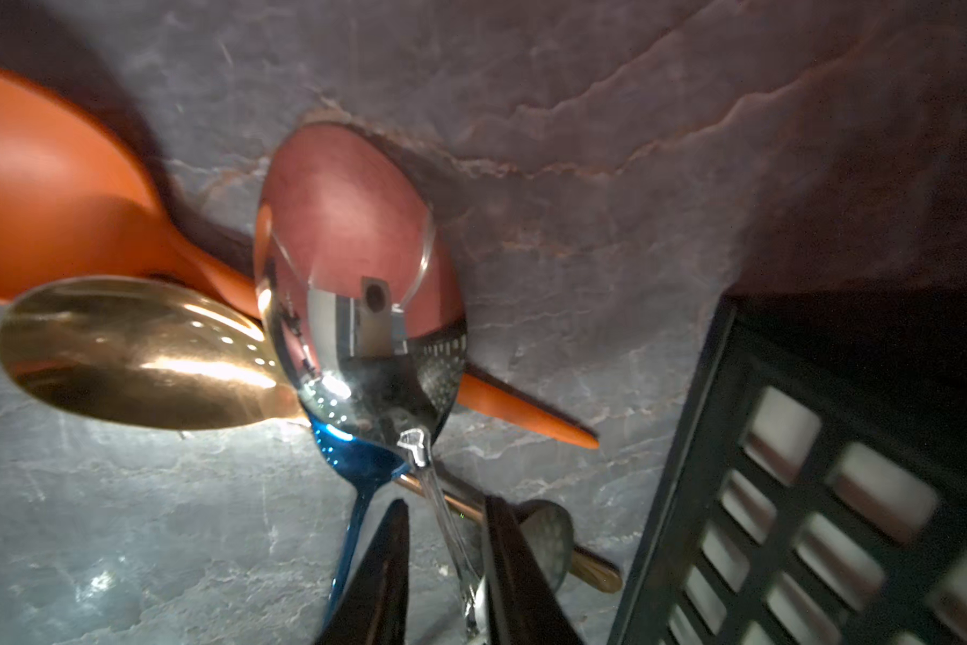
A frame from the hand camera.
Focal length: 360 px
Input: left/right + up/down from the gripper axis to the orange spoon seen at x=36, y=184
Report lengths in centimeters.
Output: 8.3 centimeters to the left / 7.8 centimeters up
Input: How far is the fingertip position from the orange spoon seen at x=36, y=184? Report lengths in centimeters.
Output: approximately 11.4 centimeters
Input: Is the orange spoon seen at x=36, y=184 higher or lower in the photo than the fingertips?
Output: higher
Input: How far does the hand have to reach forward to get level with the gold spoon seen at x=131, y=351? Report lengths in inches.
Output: approximately 0.2 inches
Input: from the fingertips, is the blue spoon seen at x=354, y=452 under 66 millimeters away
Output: yes
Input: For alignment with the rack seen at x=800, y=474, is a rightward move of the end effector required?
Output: yes
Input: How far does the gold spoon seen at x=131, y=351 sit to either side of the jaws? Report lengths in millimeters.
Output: 71 millimeters to the left
